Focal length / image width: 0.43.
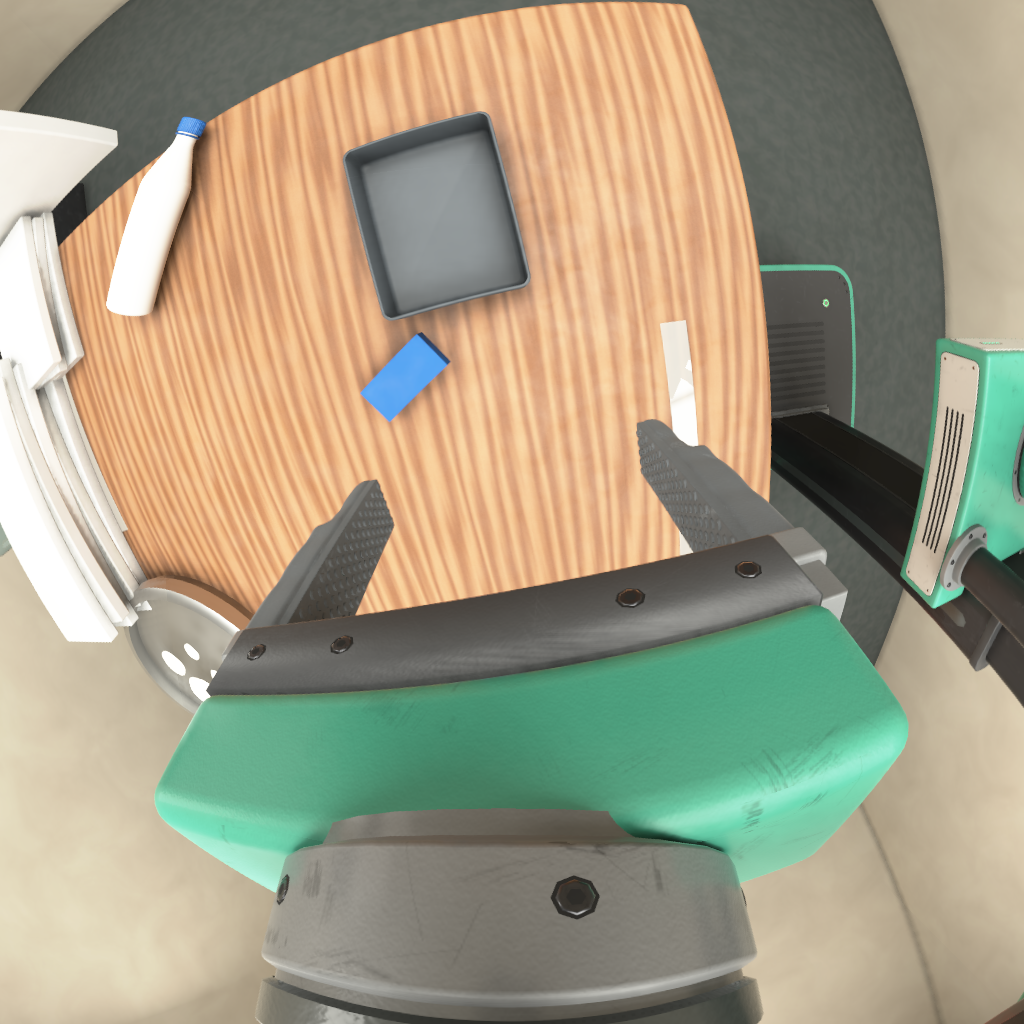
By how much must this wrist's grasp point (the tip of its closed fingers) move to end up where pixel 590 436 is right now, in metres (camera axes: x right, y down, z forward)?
(0.087, -0.067, 0.292)

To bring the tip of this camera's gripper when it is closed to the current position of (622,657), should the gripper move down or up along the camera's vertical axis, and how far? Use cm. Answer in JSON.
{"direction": "down", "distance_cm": 3.5}

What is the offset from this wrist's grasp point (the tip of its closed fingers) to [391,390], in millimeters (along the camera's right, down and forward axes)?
(-121, -108, 241)

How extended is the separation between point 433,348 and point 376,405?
0.08 m

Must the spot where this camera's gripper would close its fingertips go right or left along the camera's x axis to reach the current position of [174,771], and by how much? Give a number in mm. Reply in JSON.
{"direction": "left", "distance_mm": 53}

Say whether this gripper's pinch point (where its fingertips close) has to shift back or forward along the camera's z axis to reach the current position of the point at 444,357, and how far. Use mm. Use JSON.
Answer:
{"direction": "forward", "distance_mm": 242}

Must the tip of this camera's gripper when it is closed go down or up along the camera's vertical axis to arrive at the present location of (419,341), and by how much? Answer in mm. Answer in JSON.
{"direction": "up", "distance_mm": 151}

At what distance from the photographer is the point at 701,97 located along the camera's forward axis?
0.959 ft

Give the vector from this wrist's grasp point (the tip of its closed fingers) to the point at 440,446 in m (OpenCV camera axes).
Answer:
(-0.078, -0.057, 0.297)

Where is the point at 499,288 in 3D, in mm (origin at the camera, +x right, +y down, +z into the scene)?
(-12, -221, 400)

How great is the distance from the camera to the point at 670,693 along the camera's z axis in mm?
49

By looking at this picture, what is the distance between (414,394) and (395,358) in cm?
4.2

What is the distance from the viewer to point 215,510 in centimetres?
51.8

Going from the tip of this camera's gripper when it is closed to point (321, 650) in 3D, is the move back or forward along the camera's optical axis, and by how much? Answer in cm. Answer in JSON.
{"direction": "back", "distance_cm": 11.3}

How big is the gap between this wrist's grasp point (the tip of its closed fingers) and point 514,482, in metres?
0.32

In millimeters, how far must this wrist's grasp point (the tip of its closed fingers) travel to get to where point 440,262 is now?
316

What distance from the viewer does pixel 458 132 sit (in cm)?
31.6

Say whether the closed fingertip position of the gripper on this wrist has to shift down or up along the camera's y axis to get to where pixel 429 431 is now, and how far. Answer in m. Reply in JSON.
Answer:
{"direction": "up", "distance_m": 0.073}

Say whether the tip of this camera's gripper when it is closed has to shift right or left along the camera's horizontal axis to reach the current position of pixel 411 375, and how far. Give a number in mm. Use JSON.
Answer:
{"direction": "left", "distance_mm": 99}

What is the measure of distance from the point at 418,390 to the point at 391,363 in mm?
39
